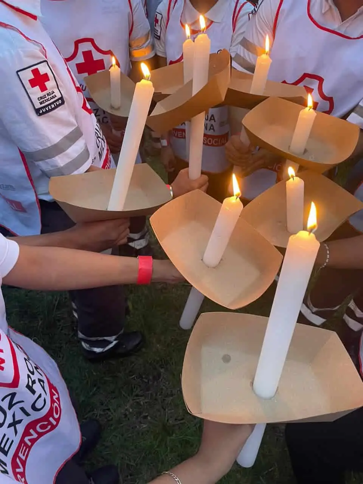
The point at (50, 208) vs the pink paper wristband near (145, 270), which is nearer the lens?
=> pink paper wristband near (145, 270)
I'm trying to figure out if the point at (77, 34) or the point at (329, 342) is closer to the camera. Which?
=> point at (329, 342)
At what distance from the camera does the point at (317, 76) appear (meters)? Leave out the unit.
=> 1.23
